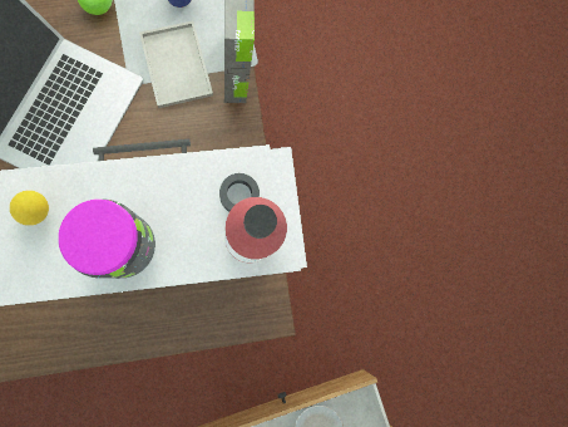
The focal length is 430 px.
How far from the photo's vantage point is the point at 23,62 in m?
0.97

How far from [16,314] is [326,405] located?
0.93m

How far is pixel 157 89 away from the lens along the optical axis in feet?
3.49

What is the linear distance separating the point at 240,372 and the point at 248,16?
4.585 ft

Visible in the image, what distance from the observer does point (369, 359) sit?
6.056 ft

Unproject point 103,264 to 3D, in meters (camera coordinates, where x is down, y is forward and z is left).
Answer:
(0.050, 0.412, 0.178)

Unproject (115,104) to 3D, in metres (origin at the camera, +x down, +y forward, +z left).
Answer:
(-0.267, 1.035, 0.414)

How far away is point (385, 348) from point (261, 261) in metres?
1.48

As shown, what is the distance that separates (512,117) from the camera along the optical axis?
2111 millimetres

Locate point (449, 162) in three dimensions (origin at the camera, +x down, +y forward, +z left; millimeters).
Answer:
(-230, 2033, -742)

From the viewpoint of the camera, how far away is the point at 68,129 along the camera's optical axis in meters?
1.01

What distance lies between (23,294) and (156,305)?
499 millimetres

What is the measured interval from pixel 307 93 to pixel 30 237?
1637 millimetres

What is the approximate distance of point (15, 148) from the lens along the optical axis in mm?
983

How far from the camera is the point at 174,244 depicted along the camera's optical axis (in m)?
0.54

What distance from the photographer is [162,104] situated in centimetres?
104.7

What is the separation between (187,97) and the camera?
3.471 feet
